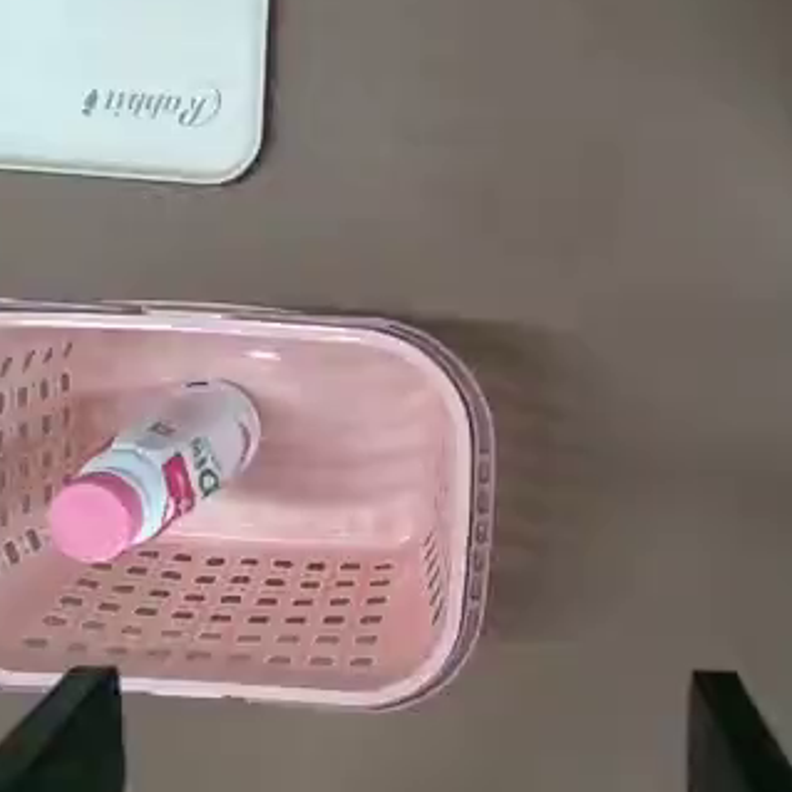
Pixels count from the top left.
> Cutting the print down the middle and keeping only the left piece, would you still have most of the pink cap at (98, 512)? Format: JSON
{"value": "yes"}
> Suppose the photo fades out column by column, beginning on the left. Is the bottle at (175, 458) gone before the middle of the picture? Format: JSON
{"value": "yes"}
